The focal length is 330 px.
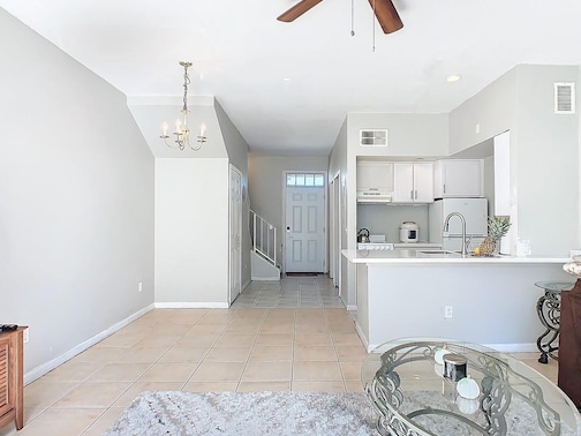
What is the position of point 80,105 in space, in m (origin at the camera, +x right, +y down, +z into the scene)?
(-2.06, -1.10, 3.39)

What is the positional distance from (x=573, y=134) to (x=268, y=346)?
12.1ft

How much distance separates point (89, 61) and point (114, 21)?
3.10 ft

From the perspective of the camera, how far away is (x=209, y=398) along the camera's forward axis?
7.75ft

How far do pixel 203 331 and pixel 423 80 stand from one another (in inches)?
149

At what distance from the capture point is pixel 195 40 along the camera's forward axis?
289 cm

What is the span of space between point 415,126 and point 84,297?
4604 millimetres

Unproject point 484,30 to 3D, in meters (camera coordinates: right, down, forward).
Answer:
(1.55, -1.49, 2.65)

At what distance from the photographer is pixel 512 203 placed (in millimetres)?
3252

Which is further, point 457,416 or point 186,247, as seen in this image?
point 186,247

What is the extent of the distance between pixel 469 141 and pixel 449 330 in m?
2.37

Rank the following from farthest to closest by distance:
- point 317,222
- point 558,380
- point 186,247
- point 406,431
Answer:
point 317,222 → point 186,247 → point 558,380 → point 406,431

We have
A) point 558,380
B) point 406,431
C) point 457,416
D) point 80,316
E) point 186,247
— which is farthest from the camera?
point 186,247

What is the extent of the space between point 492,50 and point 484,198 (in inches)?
101

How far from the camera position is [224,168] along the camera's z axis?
5.07 m

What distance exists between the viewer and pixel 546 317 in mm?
3178

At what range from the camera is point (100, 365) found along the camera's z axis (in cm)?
301

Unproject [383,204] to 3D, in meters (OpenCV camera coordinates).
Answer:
(1.68, -0.23, 5.93)

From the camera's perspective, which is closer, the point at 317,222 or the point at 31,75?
the point at 31,75

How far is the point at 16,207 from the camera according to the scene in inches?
103

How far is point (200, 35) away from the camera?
280cm

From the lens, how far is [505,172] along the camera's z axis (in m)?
3.40
